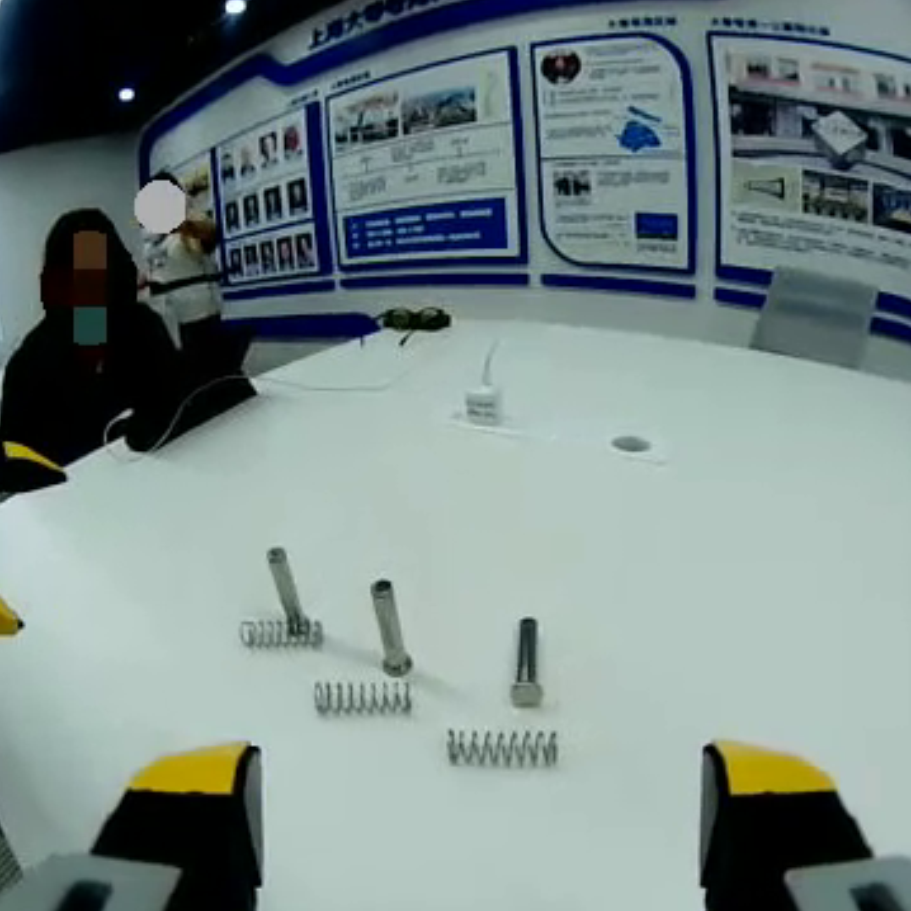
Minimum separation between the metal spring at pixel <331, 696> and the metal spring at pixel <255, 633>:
3.6 cm
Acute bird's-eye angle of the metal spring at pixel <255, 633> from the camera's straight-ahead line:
89 degrees
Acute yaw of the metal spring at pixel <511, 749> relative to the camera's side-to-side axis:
8 degrees
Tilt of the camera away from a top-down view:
66 degrees
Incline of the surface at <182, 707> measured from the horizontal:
0 degrees
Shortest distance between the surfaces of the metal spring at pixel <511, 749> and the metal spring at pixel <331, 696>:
3.0 cm
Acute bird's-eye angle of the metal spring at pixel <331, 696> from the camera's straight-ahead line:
87 degrees
